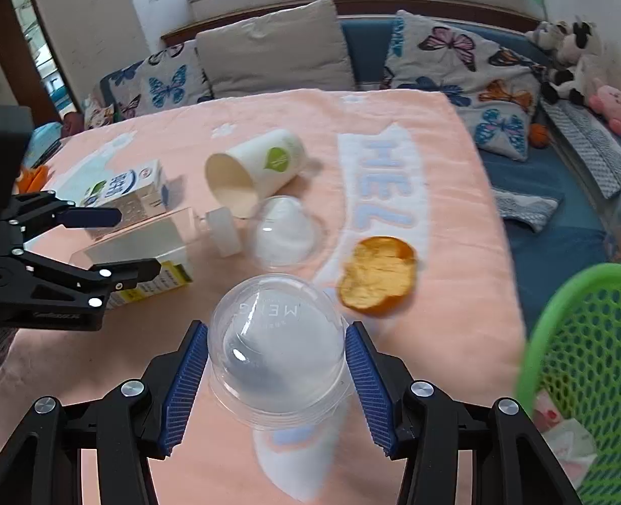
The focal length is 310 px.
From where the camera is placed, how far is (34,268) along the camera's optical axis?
0.415 feet

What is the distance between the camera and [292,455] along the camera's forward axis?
5.99 inches

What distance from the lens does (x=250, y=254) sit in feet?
0.85

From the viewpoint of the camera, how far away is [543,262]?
54.6cm

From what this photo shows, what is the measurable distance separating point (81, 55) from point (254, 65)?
4.316 ft

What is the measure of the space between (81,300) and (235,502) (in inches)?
5.65

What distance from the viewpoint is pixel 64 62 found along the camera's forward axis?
125.7cm

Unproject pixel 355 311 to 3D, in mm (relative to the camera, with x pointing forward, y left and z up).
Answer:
(212, -32, -41)

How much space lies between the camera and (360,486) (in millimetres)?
135

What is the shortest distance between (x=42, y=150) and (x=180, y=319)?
743mm

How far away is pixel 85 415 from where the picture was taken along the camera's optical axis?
0.06 meters

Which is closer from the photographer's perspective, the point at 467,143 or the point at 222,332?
the point at 222,332

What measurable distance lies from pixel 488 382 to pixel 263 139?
26.8cm

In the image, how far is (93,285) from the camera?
14.5cm

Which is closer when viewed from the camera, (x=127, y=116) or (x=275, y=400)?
(x=275, y=400)

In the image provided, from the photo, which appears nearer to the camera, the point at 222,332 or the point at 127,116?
the point at 222,332

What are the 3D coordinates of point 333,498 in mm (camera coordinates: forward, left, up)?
(132, -17, -135)
